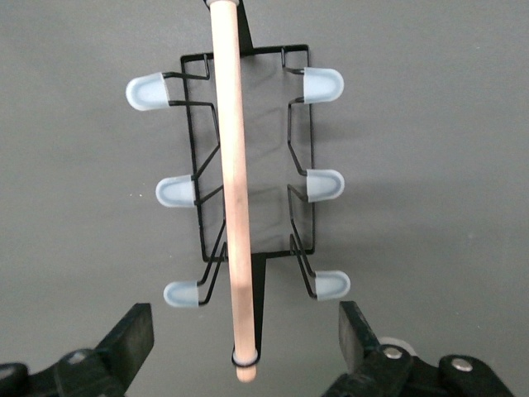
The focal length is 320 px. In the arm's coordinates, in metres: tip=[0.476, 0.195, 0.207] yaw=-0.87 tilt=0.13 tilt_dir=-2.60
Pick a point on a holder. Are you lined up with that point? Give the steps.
Holder: pixel (309, 149)
Going straight down, the gripper lands at: (252, 285)
Offset right in the image ~ 0.055 m
Offset up in the image ~ 0.076 m
Image right, in the arm's axes = (cos(yaw), sin(yaw)) = (cos(-0.87), sin(-0.87)) = (0.645, -0.764)
Image up, in the arm's axes = (-sin(yaw), cos(yaw)) = (0.764, 0.645)
Move = offset right * image right + offset up * image up = 0.055 * (0.645, -0.764) + 0.076 * (0.764, 0.645) = (0.094, 0.007) m
New position = tip + move = (0.476, 0.195) + (0.094, 0.007) = (0.570, 0.202) m
Distance to move = sqrt(0.094**2 + 0.007**2) = 0.094 m
Lined up (within 0.02 m)? 0.094 >= 0.02, so no
